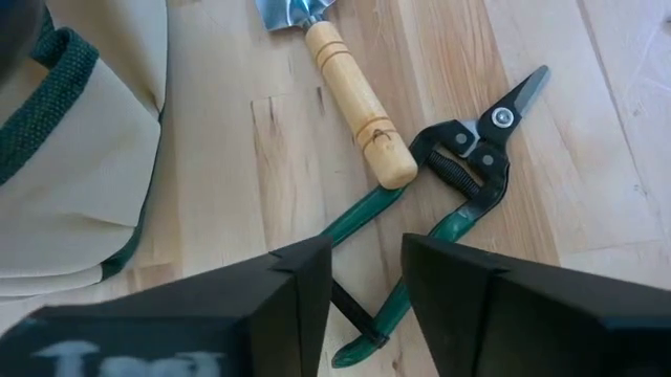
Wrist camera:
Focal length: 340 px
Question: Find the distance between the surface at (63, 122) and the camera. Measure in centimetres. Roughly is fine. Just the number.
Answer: 10

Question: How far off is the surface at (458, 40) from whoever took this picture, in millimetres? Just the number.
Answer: 177

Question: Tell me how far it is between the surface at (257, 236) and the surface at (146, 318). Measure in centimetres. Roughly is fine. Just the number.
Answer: 13

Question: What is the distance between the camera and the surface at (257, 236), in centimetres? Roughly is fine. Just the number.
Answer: 17

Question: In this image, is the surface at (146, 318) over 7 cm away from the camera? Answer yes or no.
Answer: no

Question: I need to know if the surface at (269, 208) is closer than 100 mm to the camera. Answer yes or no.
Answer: no

